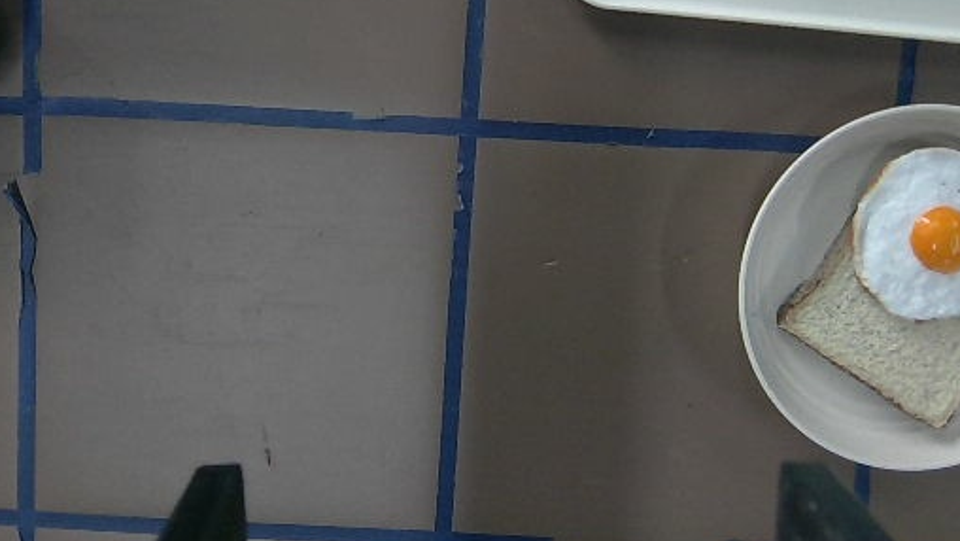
- Must the bread go left or right to be in the horizontal centre of the picture?
1) left
2) right
- 1)
- Assess: does a 16 cm forward motion of the gripper leave the fingertips short of the plate seen at (x=811, y=201)?
1) Yes
2) No
- 1)
- So in this frame, is the plate seen at (x=811, y=201) off to the right or the left of the gripper?
1) right
2) left
- 1)
- Should a helper move the fried egg left or right, as seen here, to put it in line with the gripper?
1) right
2) left
- 2)
- The bread remains still. In the picture, must the plate seen at (x=811, y=201) travel down or up to get to it?
1) up
2) down
- 2)
